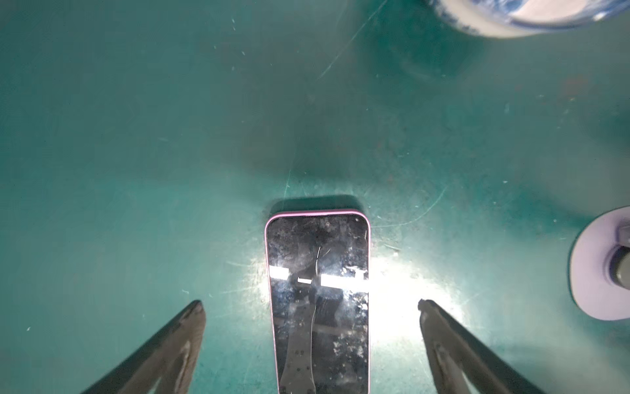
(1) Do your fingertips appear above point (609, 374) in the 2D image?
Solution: Yes.
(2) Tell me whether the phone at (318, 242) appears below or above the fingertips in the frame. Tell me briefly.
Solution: The phone at (318, 242) appears above the fingertips in the frame.
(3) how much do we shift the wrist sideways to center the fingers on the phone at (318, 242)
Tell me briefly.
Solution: 0.7 cm right, more or less.
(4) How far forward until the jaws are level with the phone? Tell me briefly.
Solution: 6.0 cm in the pointing direction.
